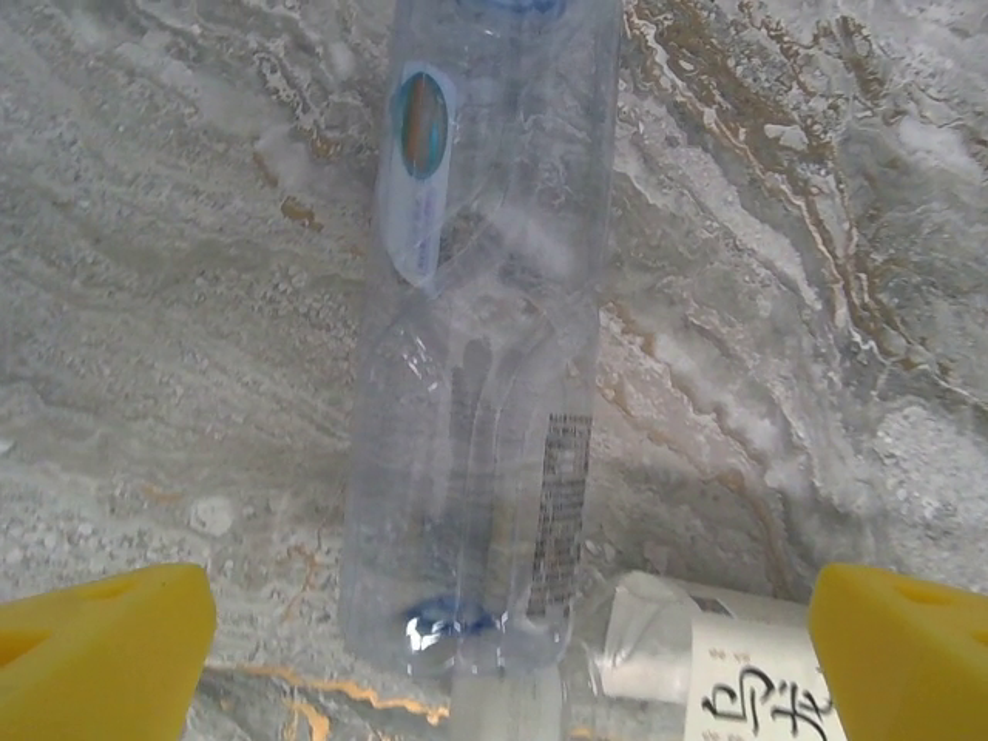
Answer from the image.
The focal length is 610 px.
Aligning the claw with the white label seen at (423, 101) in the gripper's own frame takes 2.4 cm to the left and 6.7 cm up.
